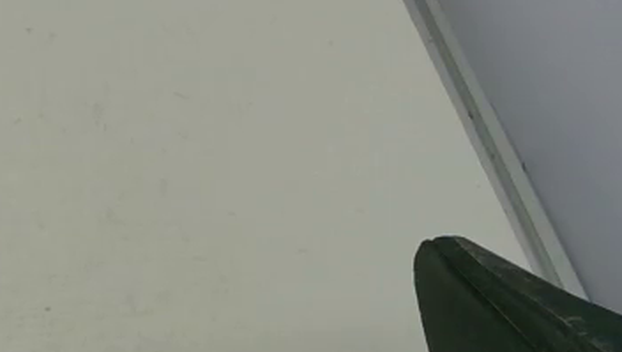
The spot at [591, 101] closer than the spot at [313, 32]?
Yes
Camera distance of the spot at [548, 229]? In mm, please.
493 mm
Along the viewing direction, how far away is the spot at [131, 262]? In mm, please.
423 mm
Find the distance between the spot at [165, 87] and the spot at [619, 264]. In mm, please.
295 mm
Looking at this photo, what's the depth of the spot at [165, 87]? In mm, please.
501 mm
